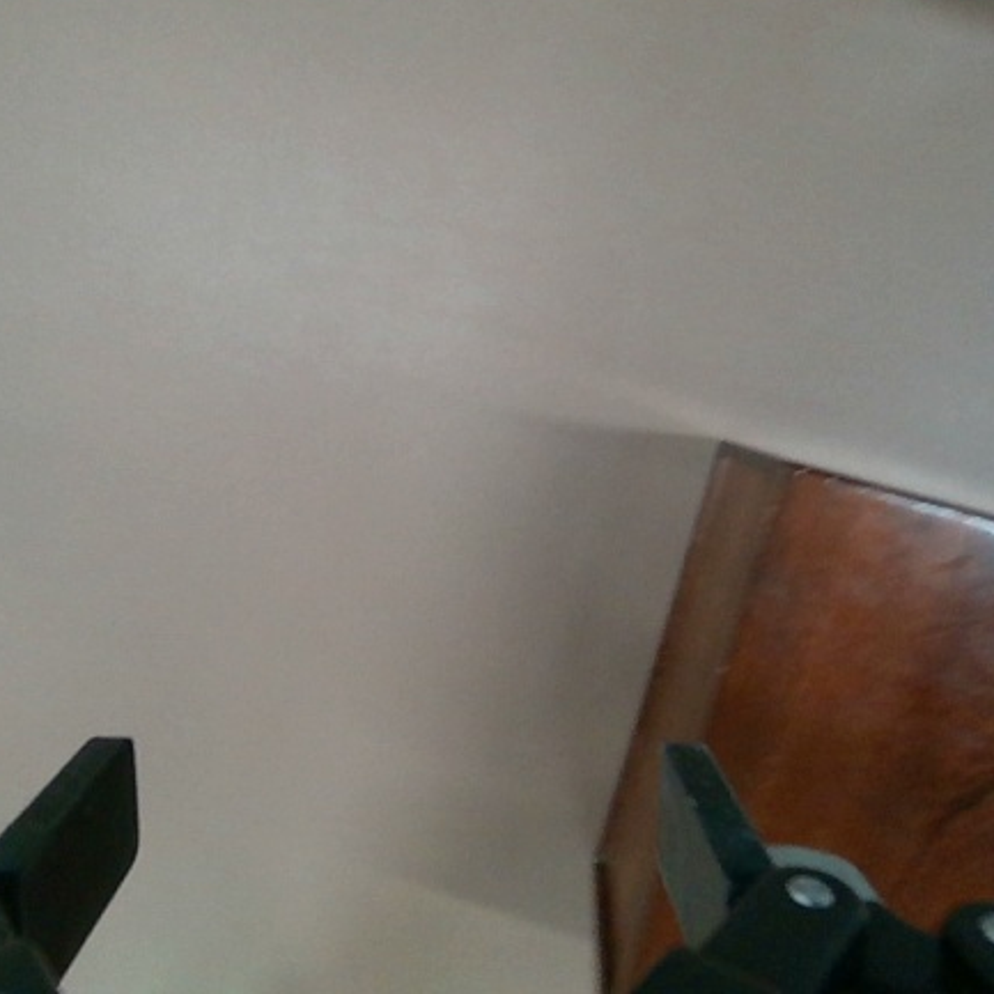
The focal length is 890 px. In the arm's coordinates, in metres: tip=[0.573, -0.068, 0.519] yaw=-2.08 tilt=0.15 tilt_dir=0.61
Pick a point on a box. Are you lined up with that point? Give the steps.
Box: at (953, 744)
Going straight down, the gripper lands at: (535, 517)
Offset right in the picture ≈ 0.221 m
Offset up in the picture ≈ -0.098 m
Picture right, in the arm's axes = (cos(yaw), sin(yaw)) = (cos(-2.08), sin(-2.08)) = (-0.487, -0.873)
Picture up, in the arm's axes = (-sin(yaw), cos(yaw)) = (0.873, -0.487)
Move = offset right · picture right + offset up · picture up = 0.221 · (-0.487, -0.873) + (-0.098) · (0.873, -0.487) = (-0.193, -0.145) m
New position = tip + move = (0.573, -0.068) + (-0.193, -0.145) = (0.380, -0.213) m
Length of the move = √((-0.193)² + (-0.145)²) = 0.241 m
Lined up (within 0.02 m)? 0.241 ≥ 0.02, so no
